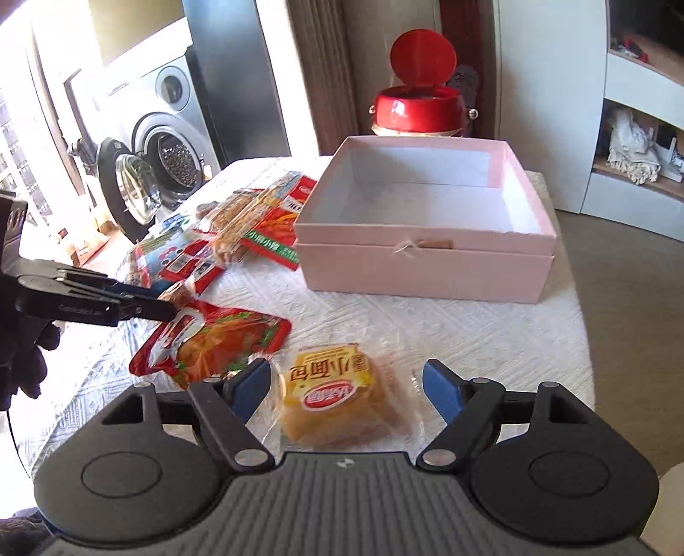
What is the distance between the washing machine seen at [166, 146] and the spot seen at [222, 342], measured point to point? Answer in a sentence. The distance from the washing machine seen at [166, 146] to the spot seen at [222, 342] is 53.4 inches.
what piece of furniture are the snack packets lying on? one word table
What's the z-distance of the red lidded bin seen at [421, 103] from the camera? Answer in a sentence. In this image, the depth of the red lidded bin seen at [421, 103] is roughly 26.0 inches.
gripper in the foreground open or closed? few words open, jaws apart
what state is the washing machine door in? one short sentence The washing machine door is open.
